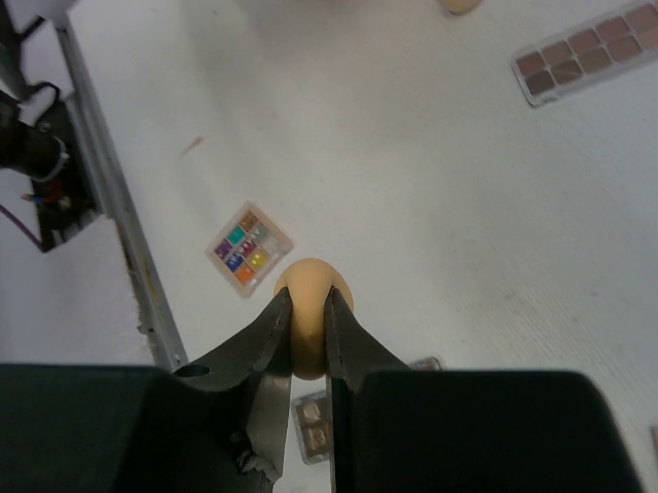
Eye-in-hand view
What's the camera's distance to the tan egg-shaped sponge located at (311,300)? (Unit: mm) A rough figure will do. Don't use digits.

one hundred twenty-eight millimetres

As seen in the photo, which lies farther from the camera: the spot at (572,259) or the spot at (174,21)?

the spot at (174,21)

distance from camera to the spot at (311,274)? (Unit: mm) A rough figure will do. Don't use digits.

one hundred thirty-eight millimetres

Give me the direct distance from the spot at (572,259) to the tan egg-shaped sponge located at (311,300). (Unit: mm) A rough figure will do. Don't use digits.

two hundred fifty-two millimetres

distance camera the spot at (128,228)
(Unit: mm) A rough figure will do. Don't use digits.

four hundred eighty-seven millimetres

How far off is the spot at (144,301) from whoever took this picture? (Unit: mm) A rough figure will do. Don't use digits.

four hundred forty-six millimetres

